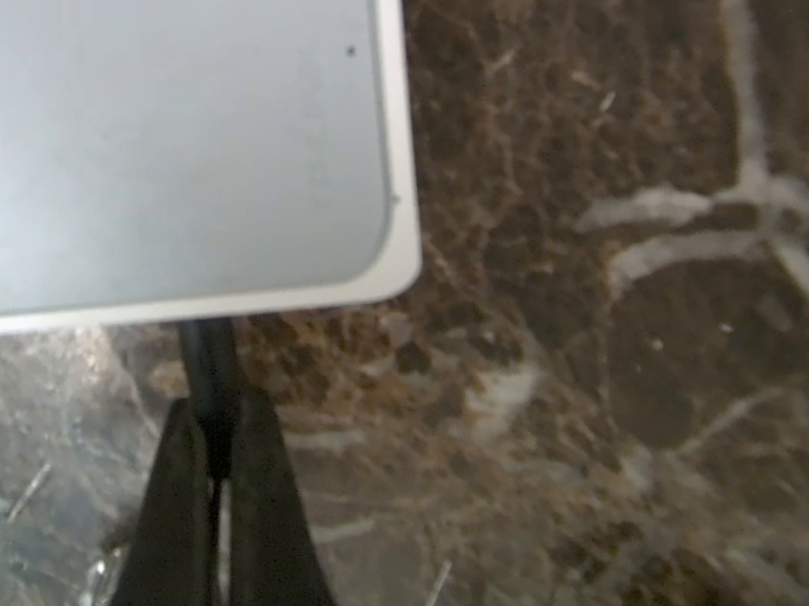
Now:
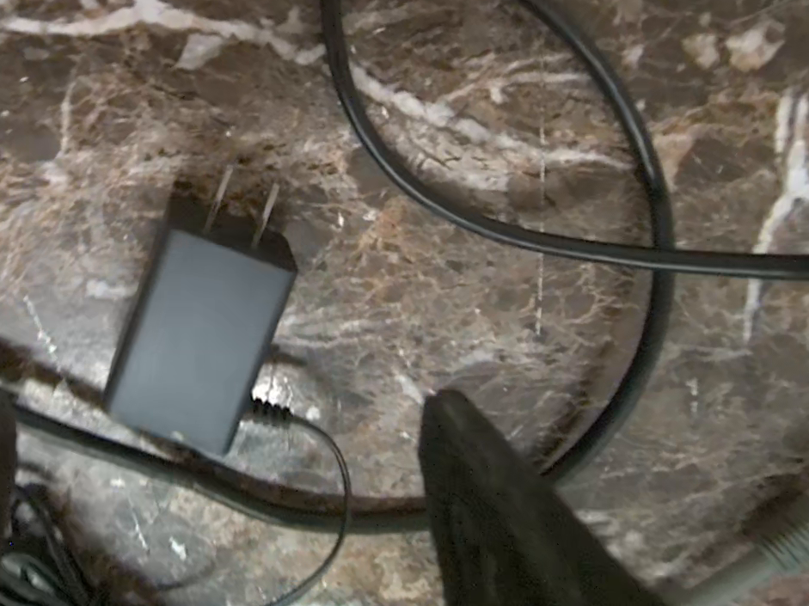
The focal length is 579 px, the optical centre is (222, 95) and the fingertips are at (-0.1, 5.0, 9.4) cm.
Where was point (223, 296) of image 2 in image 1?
out of view
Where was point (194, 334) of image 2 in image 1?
out of view
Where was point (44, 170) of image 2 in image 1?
[629, 452]
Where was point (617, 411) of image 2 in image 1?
out of view
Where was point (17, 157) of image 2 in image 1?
[613, 408]
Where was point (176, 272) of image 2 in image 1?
out of view
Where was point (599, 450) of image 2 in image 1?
out of view
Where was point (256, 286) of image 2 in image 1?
out of view
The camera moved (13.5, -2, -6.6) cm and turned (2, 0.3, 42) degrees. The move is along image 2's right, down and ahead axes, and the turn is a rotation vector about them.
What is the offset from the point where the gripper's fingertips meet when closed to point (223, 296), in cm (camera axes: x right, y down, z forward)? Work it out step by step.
Same point in image 1: out of view, so can't triangulate
Depth by eye ≈ 13.9 cm
Right of the camera ≈ 0.0 cm
Down from the camera ≈ 4.5 cm
Offset = (right, down, depth) − fingertips = (0.0, 4.5, 13.9) − (-0.1, 5.0, 9.4) = (0.1, -0.5, 4.5) cm
Between the fingers? no
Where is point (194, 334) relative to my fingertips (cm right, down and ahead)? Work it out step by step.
Same point in image 1: out of view, so can't triangulate
Depth by eye ≈ 14.0 cm
Right of the camera ≈ -0.7 cm
Down from the camera ≈ 5.4 cm
Offset = (right, down, depth) − fingertips = (-0.7, 5.4, 14.0) − (-0.1, 5.0, 9.4) = (-0.6, 0.4, 4.6) cm
Between the fingers? no
